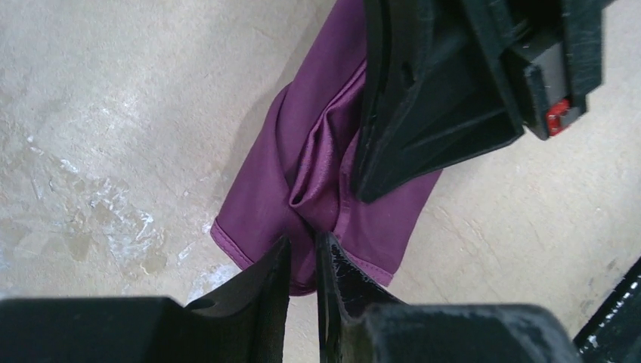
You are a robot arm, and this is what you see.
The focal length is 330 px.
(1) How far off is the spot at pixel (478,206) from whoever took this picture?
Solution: 207 millimeters
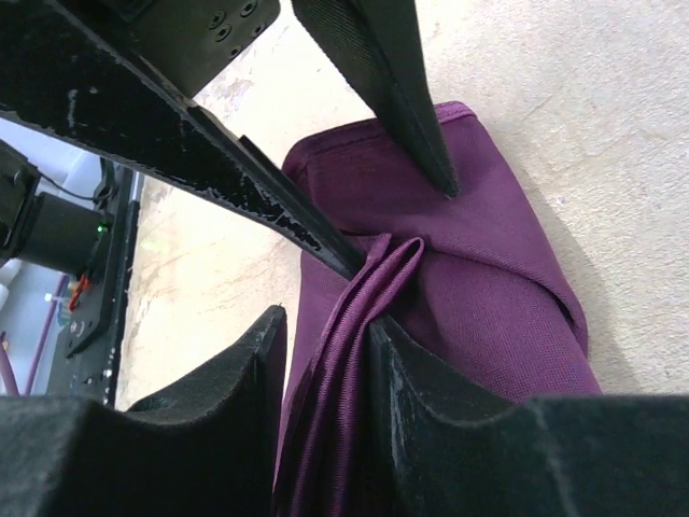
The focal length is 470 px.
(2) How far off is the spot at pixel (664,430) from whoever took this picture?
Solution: 33 millimeters
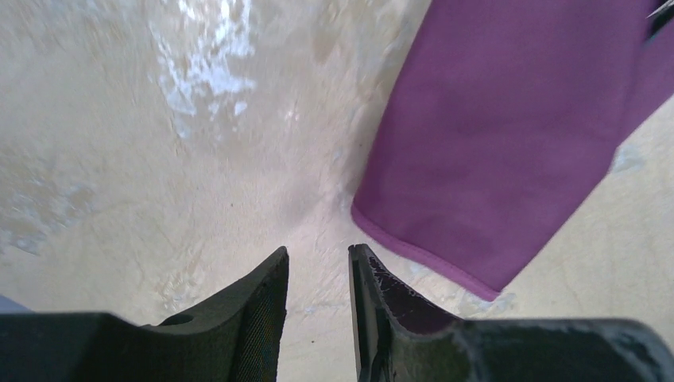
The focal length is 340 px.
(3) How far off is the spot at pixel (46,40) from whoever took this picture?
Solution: 153 millimeters
